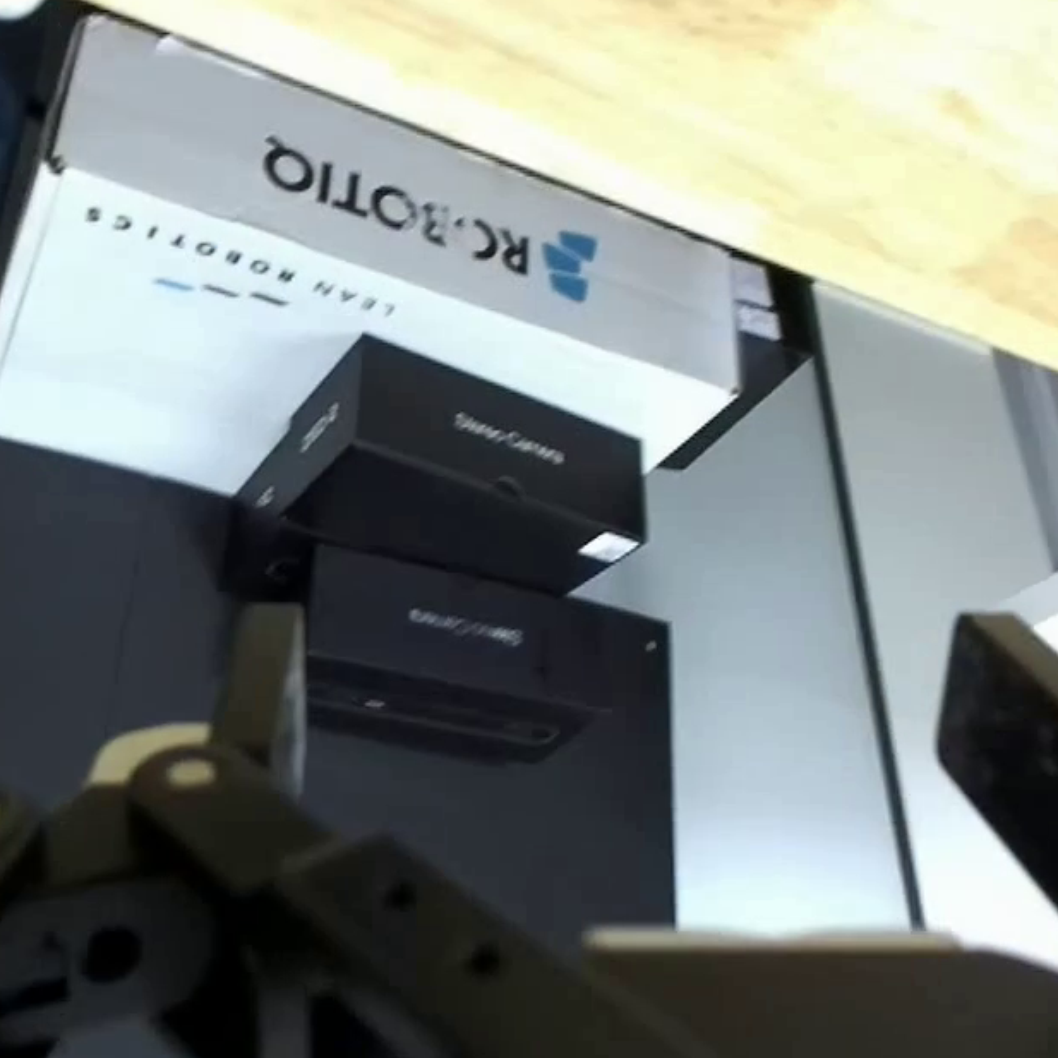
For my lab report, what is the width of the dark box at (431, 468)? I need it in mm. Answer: 119 millimetres
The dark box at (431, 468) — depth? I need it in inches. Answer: 27.6 inches
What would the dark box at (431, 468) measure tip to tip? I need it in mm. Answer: 218 millimetres
